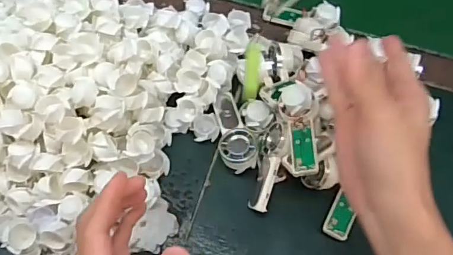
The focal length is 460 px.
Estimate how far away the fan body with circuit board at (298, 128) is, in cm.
44.4
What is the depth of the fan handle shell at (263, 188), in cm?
46.9
